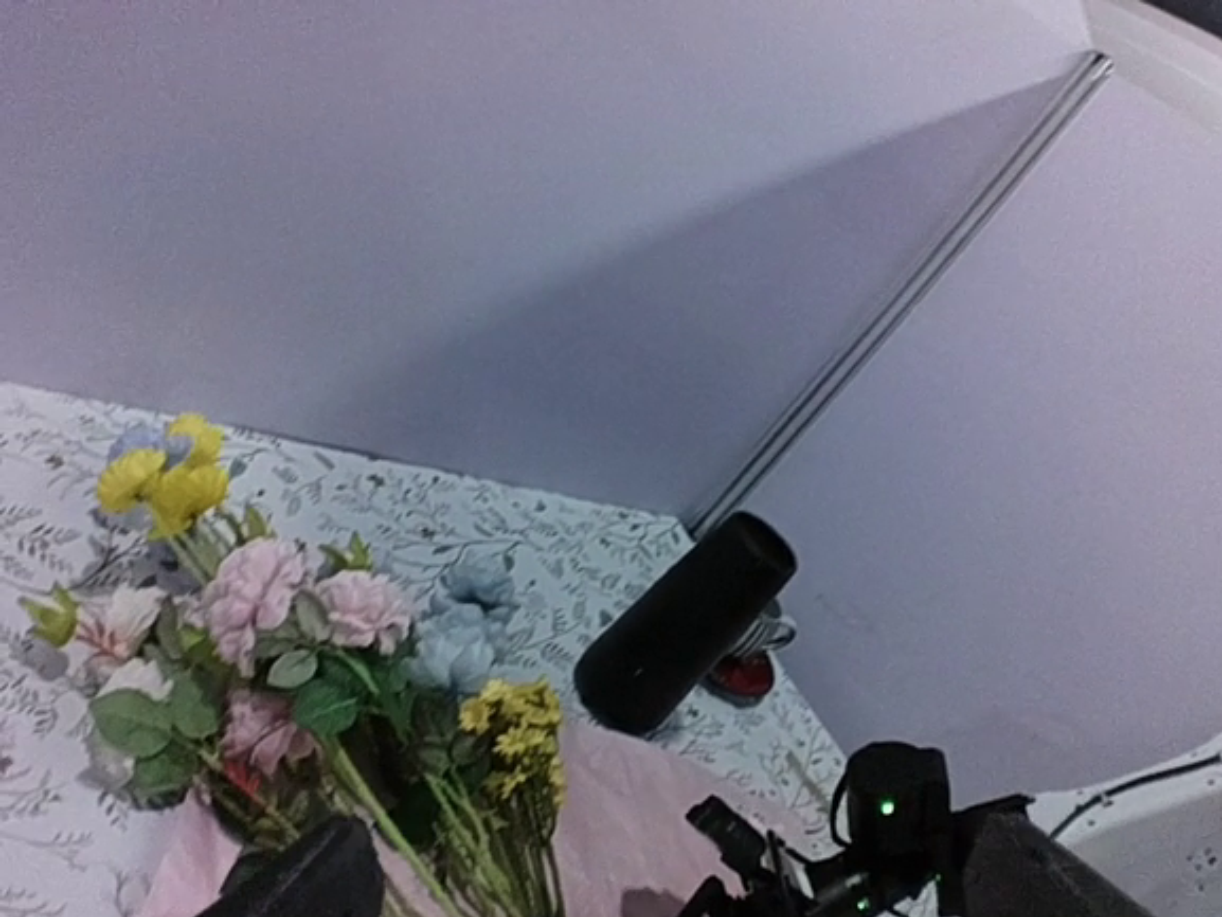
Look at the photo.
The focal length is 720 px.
Given the vase seen at column 685, row 623 and the flowers seen at column 297, row 657, the farther one from the lens is the vase.
The flowers seen at column 297, row 657 and the vase seen at column 685, row 623 are 31cm apart.
A gripper closing on the vase seen at column 685, row 623 needs an opening of about 8cm.
Lengthwise, the vase seen at column 685, row 623 comes in at around 22cm.
